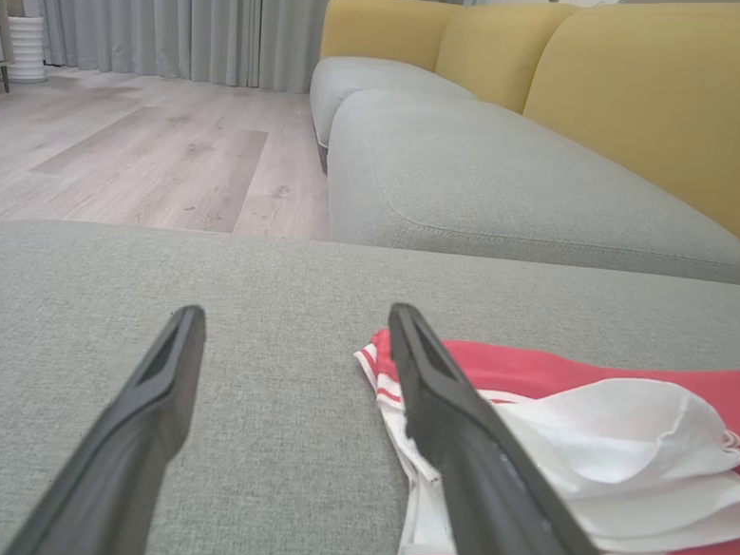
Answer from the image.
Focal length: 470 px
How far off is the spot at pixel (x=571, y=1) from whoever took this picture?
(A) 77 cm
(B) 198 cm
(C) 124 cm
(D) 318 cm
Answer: B
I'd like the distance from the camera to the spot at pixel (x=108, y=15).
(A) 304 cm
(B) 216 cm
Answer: A
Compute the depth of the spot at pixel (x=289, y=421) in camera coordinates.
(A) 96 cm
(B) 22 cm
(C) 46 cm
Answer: B
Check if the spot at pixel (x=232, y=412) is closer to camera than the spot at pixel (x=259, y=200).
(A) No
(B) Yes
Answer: B
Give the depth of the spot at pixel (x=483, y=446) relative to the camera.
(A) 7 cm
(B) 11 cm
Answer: A
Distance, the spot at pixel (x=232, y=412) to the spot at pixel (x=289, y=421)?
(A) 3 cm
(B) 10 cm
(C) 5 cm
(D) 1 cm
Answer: A
